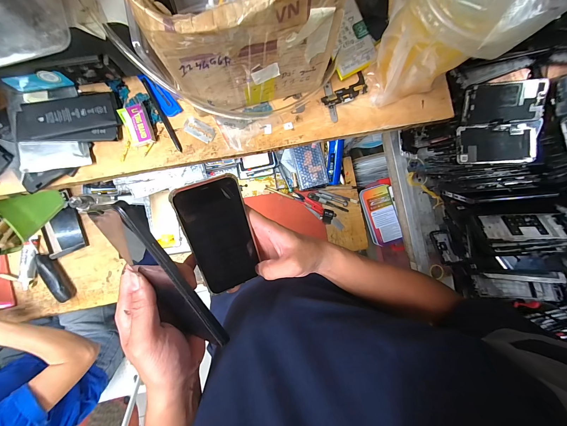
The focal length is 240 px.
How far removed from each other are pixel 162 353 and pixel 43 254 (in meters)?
0.69

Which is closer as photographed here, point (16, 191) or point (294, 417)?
point (294, 417)

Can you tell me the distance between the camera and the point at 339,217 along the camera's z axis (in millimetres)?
730

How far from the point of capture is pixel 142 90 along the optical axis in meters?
0.32

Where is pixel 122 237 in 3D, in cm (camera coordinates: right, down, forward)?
(-45.0, 7.0, 68.3)

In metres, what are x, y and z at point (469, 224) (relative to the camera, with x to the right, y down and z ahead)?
(0.342, 0.021, 0.450)

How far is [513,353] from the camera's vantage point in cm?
21.4

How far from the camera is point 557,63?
425 mm

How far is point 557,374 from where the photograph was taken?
192 mm

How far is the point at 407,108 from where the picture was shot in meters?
0.34

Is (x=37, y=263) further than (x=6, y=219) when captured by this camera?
Yes

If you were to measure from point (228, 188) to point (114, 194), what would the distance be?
0.57m

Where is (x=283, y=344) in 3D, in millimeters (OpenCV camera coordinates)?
(0, 149, 278)

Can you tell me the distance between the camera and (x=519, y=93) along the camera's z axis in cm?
41.8

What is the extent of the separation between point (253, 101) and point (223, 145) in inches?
2.71

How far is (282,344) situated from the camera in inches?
10.91

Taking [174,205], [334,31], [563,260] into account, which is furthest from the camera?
[563,260]

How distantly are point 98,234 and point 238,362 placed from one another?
2.080 feet

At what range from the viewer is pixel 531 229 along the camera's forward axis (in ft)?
1.42

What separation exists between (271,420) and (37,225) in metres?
0.44

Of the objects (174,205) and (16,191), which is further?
(16,191)

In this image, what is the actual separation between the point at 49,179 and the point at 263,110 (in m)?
0.28

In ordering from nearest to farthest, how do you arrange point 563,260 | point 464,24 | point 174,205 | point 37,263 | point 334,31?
point 464,24, point 334,31, point 174,205, point 563,260, point 37,263
